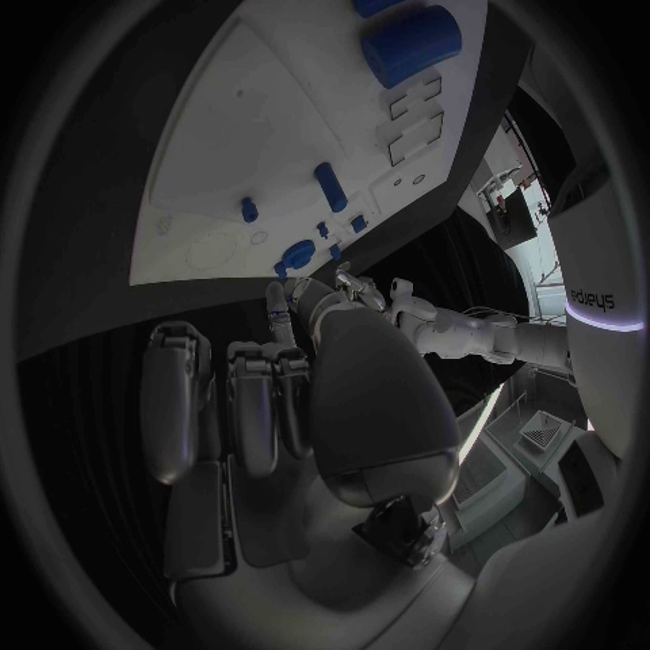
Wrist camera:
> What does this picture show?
A fisheye view past a grey robotic hand shows a pale board with several blue pieces on it, with another robot hand and arm nearby.
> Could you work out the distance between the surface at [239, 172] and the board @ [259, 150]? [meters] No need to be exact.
0.02
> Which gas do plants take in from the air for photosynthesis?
Carbon dioxide
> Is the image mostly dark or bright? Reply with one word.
Dark
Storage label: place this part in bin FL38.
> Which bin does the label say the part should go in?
Bin FL38
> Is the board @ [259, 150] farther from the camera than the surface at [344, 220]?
no
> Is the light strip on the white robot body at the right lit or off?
The light strip is lit.
